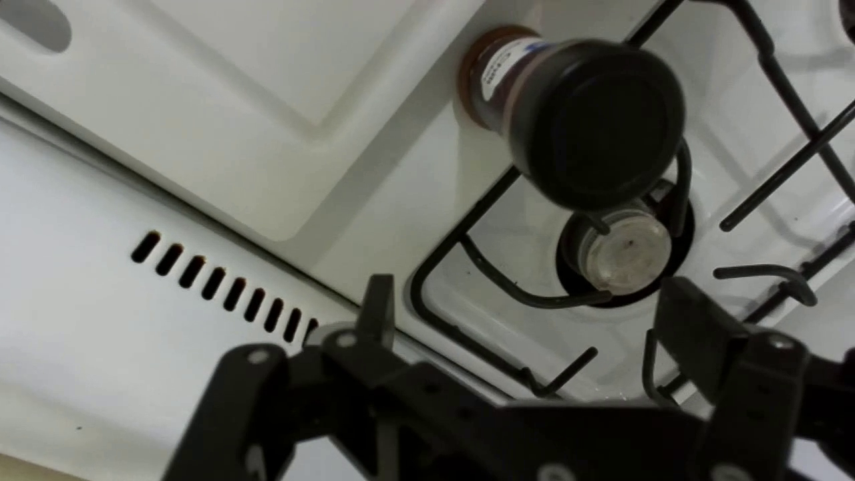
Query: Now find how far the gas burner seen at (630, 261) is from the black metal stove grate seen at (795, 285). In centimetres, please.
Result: 10.6 centimeters
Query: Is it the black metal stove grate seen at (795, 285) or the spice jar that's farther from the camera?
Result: the black metal stove grate
